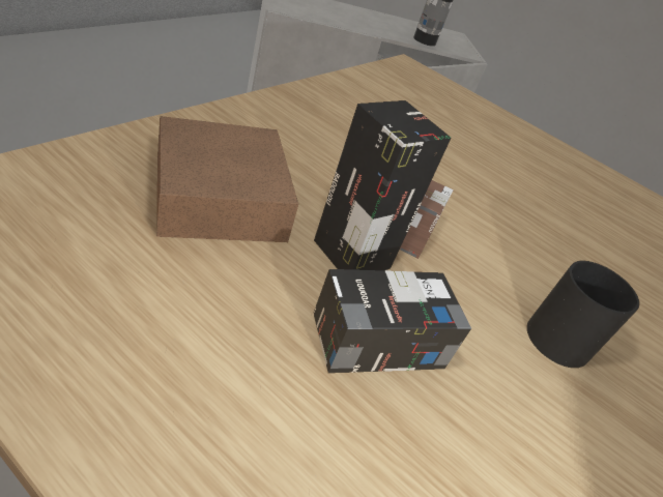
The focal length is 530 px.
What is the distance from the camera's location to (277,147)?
0.69 metres

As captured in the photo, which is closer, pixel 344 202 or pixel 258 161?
pixel 344 202

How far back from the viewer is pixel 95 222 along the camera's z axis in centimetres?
58.8

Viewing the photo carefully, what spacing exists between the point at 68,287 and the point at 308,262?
0.836ft

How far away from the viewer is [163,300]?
531 mm

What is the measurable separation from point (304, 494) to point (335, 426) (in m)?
0.07

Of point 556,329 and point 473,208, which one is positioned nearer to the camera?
point 556,329

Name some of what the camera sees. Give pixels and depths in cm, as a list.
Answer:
- mug (578, 317): 57.2 cm
- box (388, 321): 49.5 cm

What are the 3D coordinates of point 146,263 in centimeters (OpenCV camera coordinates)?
(-19.5, 1.6, 56.2)

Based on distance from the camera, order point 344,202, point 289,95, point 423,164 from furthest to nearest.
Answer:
point 289,95, point 344,202, point 423,164

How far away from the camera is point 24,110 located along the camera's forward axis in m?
2.29

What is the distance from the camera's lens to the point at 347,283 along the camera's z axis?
20.42 inches

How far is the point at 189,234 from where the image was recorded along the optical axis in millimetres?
603

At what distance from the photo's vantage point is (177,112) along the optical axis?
0.80 meters

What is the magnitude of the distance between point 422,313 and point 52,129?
7.231 ft

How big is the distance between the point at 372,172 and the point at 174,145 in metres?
0.25

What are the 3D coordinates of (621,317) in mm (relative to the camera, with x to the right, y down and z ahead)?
(303, 72, 557)

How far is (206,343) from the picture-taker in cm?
50.7
